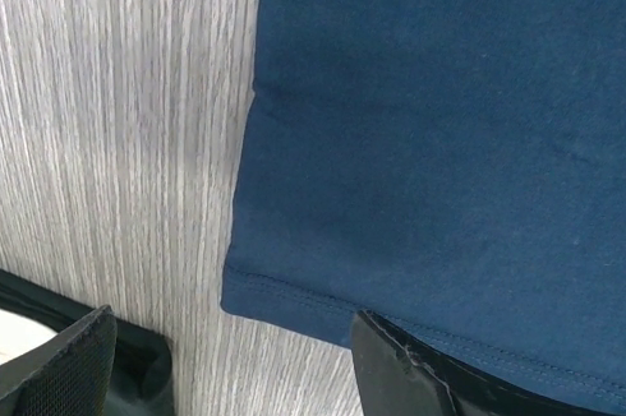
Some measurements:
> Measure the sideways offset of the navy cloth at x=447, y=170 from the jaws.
Right 6.3 cm
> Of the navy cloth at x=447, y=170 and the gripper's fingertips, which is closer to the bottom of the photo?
The gripper's fingertips
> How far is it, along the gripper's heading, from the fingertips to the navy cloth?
3.4 cm
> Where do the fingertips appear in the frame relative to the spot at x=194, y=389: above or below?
Above
